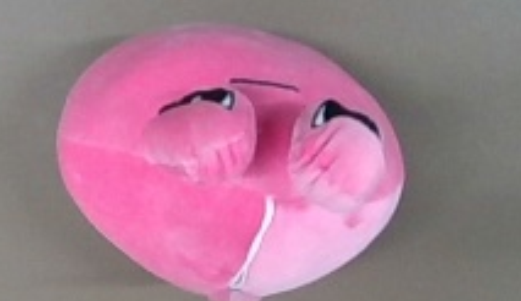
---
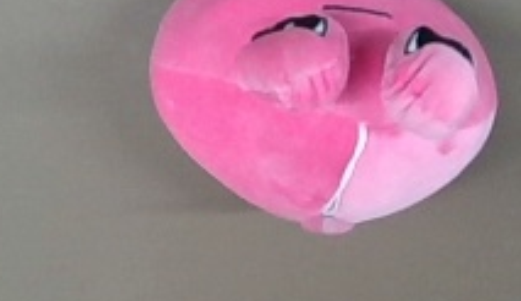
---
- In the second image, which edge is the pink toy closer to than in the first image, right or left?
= right
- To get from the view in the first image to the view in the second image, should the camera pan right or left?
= left
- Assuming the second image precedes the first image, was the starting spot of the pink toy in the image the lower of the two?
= no
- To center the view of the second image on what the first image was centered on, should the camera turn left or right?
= right
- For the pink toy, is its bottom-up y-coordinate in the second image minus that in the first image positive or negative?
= positive
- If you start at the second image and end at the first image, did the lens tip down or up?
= up
